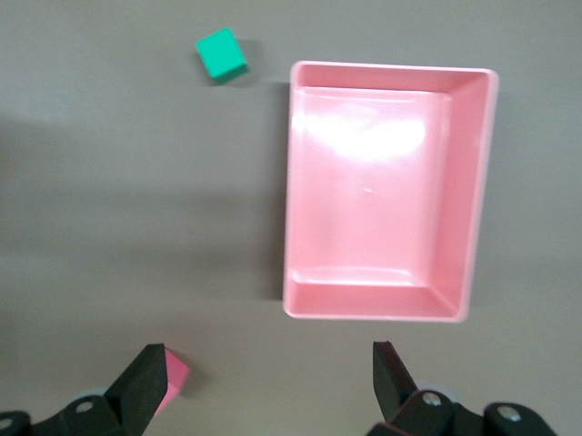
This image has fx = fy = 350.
1. The gripper tips — how far from the green cube at [219, 49] (inches)? Just the number.
16
